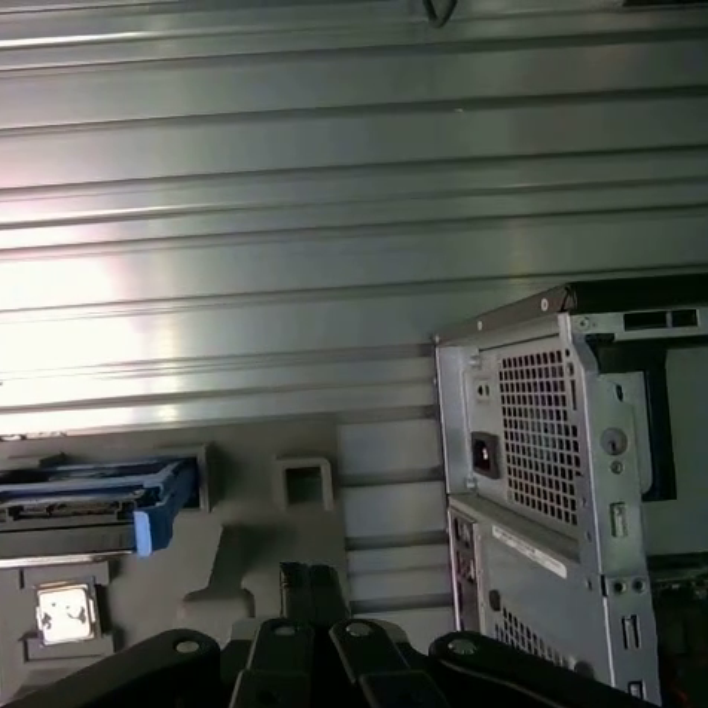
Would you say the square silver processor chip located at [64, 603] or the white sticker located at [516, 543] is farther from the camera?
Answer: The square silver processor chip lies farther out.
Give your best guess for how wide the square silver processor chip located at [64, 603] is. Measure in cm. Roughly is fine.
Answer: 4 centimeters
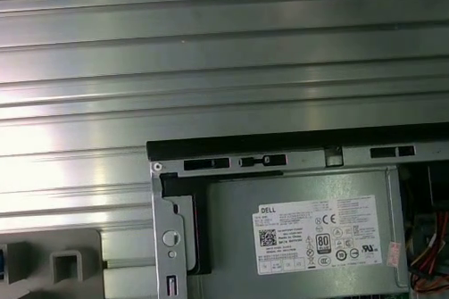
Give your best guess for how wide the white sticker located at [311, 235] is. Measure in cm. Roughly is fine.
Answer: 4 centimeters
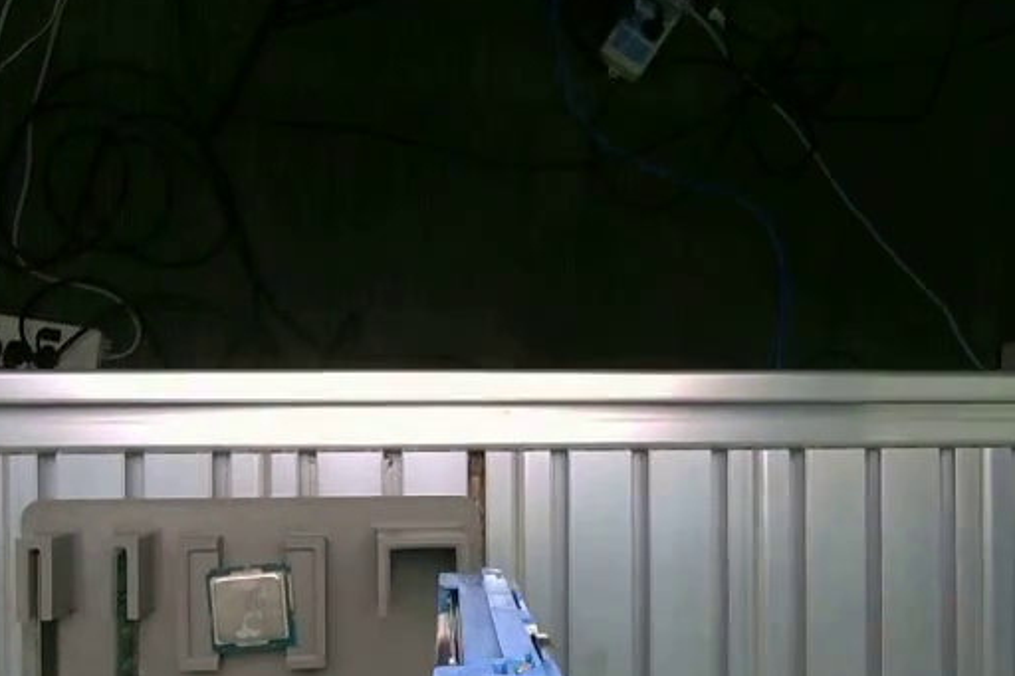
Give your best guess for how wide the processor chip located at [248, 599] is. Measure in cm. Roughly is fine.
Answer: 4 centimeters
